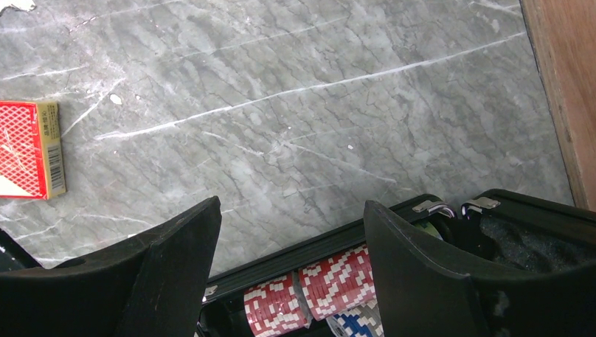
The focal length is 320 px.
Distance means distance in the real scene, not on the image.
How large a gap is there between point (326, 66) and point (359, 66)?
2.4cm

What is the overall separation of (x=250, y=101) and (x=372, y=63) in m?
0.093

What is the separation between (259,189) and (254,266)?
5.9 centimetres

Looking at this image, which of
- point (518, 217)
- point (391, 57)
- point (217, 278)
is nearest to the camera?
point (518, 217)

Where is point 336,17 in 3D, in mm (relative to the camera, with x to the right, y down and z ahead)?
(27, -105, 221)

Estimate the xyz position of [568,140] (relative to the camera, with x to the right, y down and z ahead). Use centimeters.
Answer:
(21.0, -2.2, 24.2)

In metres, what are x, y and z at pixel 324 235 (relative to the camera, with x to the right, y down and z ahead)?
(0.020, 0.051, 0.246)

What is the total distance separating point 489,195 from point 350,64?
13.0cm

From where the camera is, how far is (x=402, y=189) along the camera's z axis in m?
0.255

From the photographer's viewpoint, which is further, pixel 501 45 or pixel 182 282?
pixel 501 45

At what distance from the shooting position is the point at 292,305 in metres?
0.221

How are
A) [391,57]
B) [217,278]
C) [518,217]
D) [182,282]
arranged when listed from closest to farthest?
[182,282]
[518,217]
[391,57]
[217,278]

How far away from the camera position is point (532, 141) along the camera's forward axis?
0.251 metres

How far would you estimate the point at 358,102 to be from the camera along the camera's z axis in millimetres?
236

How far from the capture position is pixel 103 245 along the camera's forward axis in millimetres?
251

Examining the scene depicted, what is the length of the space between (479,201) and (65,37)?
0.968 feet

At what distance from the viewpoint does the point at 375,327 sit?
23.4 centimetres

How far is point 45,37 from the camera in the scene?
0.213 m

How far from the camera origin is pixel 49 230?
0.808 feet

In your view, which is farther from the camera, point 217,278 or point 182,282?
point 217,278

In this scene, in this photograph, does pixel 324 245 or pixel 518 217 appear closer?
pixel 518 217

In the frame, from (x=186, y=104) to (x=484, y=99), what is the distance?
223 mm

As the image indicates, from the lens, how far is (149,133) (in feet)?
0.764
